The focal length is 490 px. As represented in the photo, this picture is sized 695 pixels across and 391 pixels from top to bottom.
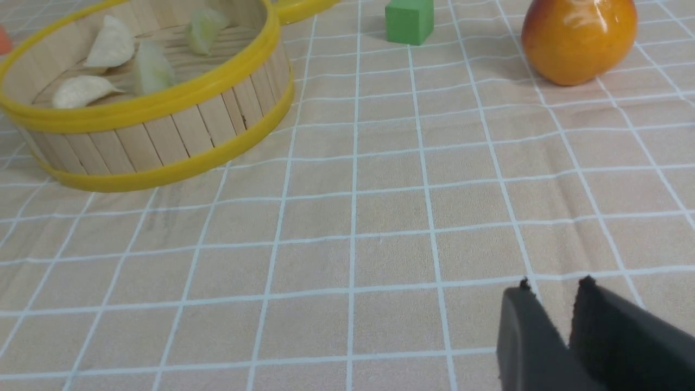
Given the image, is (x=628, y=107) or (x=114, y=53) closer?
(x=628, y=107)

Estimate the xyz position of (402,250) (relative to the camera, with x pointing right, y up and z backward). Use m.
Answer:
(0.033, -0.029, -0.297)

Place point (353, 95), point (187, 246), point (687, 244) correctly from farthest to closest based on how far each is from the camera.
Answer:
point (353, 95)
point (187, 246)
point (687, 244)

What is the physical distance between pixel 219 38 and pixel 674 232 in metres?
0.421

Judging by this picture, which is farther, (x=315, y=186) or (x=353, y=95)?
(x=353, y=95)

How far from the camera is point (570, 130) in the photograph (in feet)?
1.161

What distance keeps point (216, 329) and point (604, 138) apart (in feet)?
0.933

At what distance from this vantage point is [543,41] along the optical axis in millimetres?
373

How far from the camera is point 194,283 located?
0.305m

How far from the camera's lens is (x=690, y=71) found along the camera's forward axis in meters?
0.385

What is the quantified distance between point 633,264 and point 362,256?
149 mm

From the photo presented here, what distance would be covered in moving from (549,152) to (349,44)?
25.1 cm

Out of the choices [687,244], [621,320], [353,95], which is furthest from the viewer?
[353,95]

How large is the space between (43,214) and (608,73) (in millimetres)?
458

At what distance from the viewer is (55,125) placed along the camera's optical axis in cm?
34.6

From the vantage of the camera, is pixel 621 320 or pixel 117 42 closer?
pixel 621 320

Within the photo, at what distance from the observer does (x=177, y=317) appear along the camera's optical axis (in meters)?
0.288

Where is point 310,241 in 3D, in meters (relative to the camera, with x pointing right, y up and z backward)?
(-0.024, -0.025, -0.315)

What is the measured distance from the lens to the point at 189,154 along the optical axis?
37.5 centimetres

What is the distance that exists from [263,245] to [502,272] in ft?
0.484

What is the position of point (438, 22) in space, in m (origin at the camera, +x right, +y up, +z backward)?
(0.094, 0.187, -0.512)

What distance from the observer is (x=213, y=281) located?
304 millimetres

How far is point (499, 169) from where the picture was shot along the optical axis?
33.6 cm
